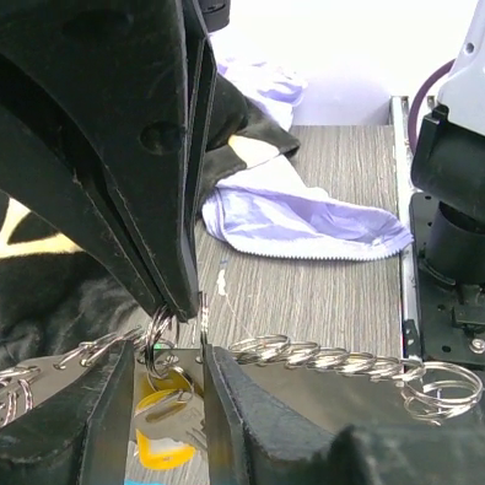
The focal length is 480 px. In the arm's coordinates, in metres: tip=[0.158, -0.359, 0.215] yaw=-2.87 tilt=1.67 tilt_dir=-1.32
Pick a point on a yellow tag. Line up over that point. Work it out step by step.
Yellow tag: at (157, 454)
Going straight down, the gripper lands at: (166, 351)
Offset right in the picture: about -0.012 m
Offset up in the picture: about -0.010 m
Picture right, in the arm's axes = (cos(yaw), sin(yaw)) = (cos(-2.87), sin(-2.87)) = (-0.963, -0.268)
Picture up, in the arm's axes = (-sin(yaw), cos(yaw)) = (0.268, -0.963)
Move = offset right * picture right + offset up * picture up = -0.012 * (-0.963, -0.268) + (-0.010) * (0.268, -0.963) = (0.009, 0.013) m
Goal = tip + move = (0.158, -0.359) + (0.009, 0.013) = (0.167, -0.346) m
Distance to move = sqrt(0.009^2 + 0.013^2) = 0.016 m
Lined up before moving (within 0.02 m)? 0.016 < 0.02, so yes
